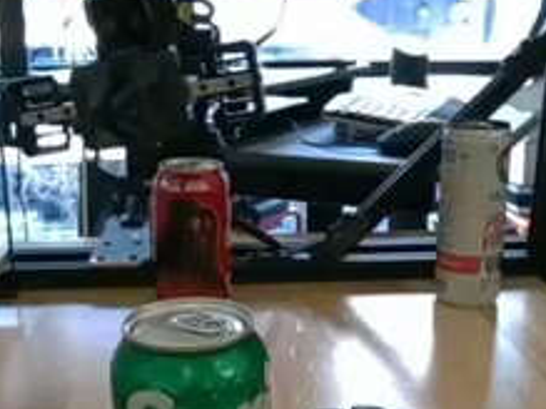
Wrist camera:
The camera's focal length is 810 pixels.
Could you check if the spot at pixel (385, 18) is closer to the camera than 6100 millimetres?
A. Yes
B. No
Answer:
A
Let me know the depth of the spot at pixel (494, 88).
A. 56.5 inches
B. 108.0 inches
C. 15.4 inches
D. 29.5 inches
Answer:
D
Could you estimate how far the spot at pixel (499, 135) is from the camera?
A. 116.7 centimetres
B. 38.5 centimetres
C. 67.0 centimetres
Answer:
C
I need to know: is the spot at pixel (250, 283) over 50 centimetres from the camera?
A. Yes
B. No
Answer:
A
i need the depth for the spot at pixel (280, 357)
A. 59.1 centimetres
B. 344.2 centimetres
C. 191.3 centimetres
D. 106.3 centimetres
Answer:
A
